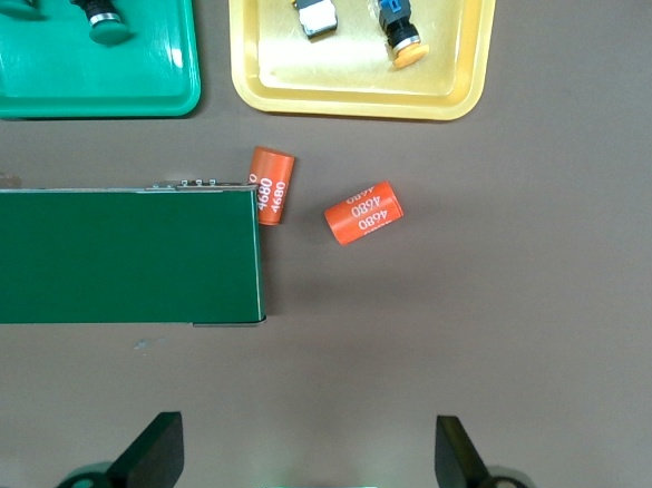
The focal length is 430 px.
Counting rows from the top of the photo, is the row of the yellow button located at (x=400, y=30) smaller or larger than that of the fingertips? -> Smaller
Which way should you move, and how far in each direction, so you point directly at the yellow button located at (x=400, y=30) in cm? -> Right 7.3 cm, up 26.7 cm
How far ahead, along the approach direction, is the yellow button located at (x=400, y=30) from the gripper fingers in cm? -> 29.8 cm
